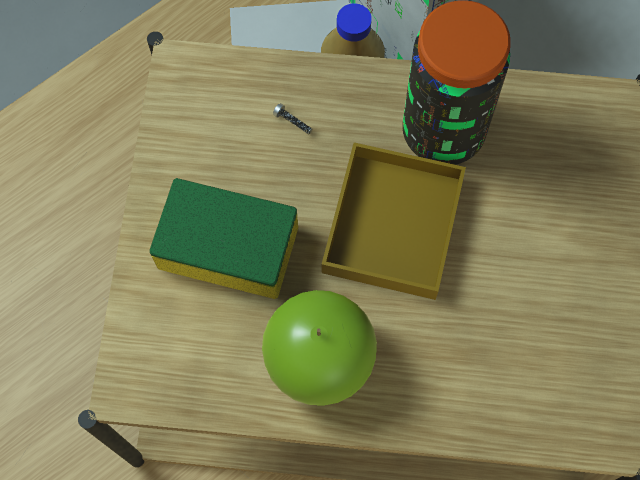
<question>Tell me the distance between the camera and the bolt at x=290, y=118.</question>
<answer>About 83.1 centimeters.</answer>
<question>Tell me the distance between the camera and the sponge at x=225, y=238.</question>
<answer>About 76.4 centimeters.</answer>
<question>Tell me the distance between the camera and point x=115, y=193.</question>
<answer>About 104.6 centimeters.</answer>
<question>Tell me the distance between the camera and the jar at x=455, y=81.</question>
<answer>About 69.7 centimeters.</answer>
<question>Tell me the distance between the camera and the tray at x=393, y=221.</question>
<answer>About 80.6 centimeters.</answer>
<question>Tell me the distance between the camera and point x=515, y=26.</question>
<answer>About 110.6 centimeters.</answer>
